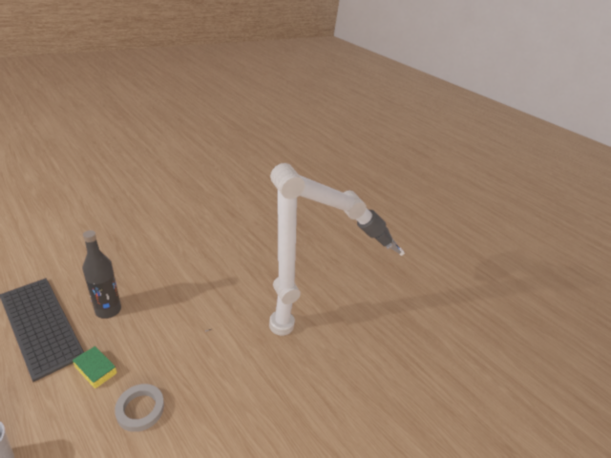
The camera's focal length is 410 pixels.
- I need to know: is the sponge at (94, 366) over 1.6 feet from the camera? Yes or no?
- yes
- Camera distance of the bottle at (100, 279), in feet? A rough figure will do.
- approximately 4 feet
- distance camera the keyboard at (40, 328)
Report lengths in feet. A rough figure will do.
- approximately 4 feet
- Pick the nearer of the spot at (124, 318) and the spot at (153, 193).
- the spot at (124, 318)
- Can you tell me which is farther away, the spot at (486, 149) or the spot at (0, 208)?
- the spot at (486, 149)
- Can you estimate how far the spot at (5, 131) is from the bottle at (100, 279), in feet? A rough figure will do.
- approximately 5 feet
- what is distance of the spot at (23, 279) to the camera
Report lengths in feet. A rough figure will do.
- approximately 4 feet
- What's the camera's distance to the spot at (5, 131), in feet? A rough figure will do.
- approximately 7 feet
